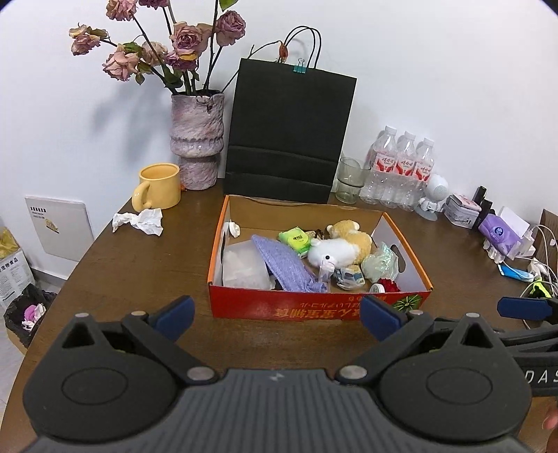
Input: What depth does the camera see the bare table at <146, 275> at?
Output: 39.0 centimetres
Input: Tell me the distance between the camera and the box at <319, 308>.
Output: 34.2 centimetres
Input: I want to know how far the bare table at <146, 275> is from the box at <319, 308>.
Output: 28.0 centimetres
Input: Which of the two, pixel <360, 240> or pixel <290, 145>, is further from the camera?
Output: pixel <290, 145>
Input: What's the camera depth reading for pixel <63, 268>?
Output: 99.5 centimetres
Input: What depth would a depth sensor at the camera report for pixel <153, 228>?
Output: 46.8 centimetres
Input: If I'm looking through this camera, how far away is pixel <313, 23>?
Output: 47.8 centimetres
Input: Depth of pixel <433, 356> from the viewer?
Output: 5.9 centimetres
